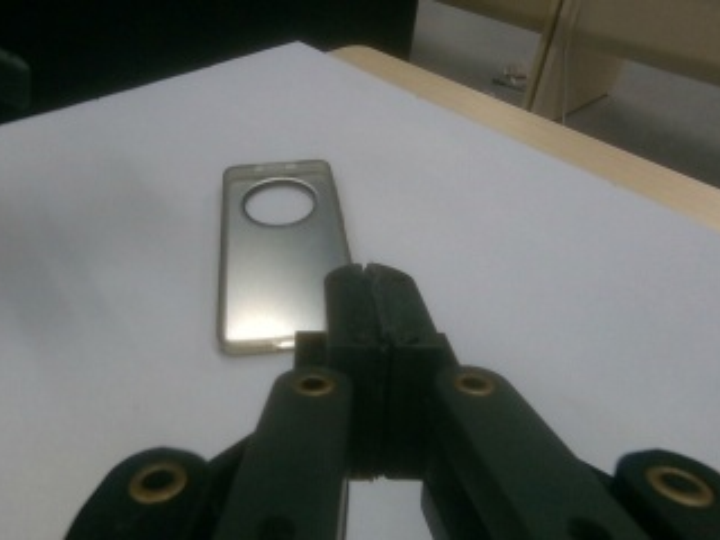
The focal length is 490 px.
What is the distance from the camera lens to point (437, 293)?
0.952 ft

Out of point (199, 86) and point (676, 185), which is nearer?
point (676, 185)

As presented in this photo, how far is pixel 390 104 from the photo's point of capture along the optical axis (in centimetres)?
47.5

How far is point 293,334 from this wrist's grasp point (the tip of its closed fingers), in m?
0.157

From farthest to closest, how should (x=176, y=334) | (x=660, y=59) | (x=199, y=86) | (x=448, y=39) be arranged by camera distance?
1. (x=448, y=39)
2. (x=660, y=59)
3. (x=199, y=86)
4. (x=176, y=334)

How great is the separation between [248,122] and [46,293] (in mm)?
234

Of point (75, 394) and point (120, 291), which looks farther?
point (120, 291)

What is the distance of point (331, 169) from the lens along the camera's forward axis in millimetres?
384

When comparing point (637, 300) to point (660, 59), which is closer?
point (637, 300)

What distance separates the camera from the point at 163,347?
252 millimetres

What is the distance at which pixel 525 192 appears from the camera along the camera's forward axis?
1.210 ft

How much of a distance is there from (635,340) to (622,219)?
11.2 centimetres

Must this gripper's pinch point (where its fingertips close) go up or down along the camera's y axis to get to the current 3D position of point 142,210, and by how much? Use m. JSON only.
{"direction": "up", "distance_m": 0.049}

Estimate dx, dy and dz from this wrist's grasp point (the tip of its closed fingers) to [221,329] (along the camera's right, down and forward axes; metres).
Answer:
(-0.075, 0.026, 0.149)

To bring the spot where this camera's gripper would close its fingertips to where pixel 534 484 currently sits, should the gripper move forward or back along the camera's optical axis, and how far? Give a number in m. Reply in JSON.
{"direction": "back", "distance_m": 0.061}

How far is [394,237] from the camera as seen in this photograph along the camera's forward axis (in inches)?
12.86

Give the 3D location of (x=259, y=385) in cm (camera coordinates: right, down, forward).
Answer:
(-5.0, 5.7, 23.8)

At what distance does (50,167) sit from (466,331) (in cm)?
33.8

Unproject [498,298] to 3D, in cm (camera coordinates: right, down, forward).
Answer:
(7.9, 1.6, 28.9)

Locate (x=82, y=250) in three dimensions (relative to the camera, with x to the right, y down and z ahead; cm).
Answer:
(-18.1, -1.2, 30.4)

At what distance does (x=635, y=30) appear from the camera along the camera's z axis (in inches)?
57.44

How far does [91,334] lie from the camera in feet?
0.839

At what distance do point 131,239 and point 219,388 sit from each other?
0.455ft

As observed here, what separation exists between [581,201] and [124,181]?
1.111ft

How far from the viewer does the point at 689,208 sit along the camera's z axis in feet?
1.284

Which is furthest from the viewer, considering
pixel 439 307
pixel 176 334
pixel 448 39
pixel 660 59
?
pixel 448 39

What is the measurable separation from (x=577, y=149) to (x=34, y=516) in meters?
0.474
